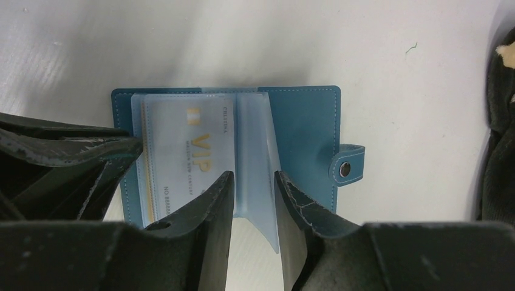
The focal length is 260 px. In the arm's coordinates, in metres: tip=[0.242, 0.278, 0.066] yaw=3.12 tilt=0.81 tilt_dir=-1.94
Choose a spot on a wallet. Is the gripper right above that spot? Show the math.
Wallet: at (279, 120)
Where the gripper would land: (234, 162)
Offset right in the picture ≈ 0.027 m
Offset up in the picture ≈ 0.030 m
Picture right, in the arm's axes = (cos(yaw), sin(yaw)) = (cos(3.12), sin(3.12)) = (-1.000, 0.022)
Picture up, in the arm's axes = (-sin(yaw), cos(yaw)) = (-0.022, -1.000)
Move = offset right * picture right + offset up * picture up = 0.027 * (-1.000, 0.022) + 0.030 * (-0.022, -1.000) = (-0.028, -0.029) m
Target = tip + move = (0.242, 0.278) + (-0.028, -0.029) = (0.214, 0.249) m
Distance to move = sqrt((-0.028)^2 + (-0.029)^2) = 0.040 m
Lined up (within 0.02 m)? 0.040 >= 0.02, so no
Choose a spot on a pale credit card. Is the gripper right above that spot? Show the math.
Pale credit card: at (188, 122)
Where the gripper would land: (234, 162)
Offset right in the picture ≈ -0.031 m
Offset up in the picture ≈ 0.029 m
Picture right, in the arm's axes = (cos(yaw), sin(yaw)) = (cos(3.12), sin(3.12)) = (-1.000, 0.022)
Picture up, in the arm's axes = (-sin(yaw), cos(yaw)) = (-0.022, -1.000)
Move = offset right * picture right + offset up * picture up = -0.031 * (-1.000, 0.022) + 0.029 * (-0.022, -1.000) = (0.030, -0.030) m
Target = tip + move = (0.242, 0.278) + (0.030, -0.030) = (0.272, 0.248) m
Distance to move = sqrt(0.030^2 + (-0.030)^2) = 0.042 m
Lined up (within 0.02 m)? 0.042 >= 0.02, so no
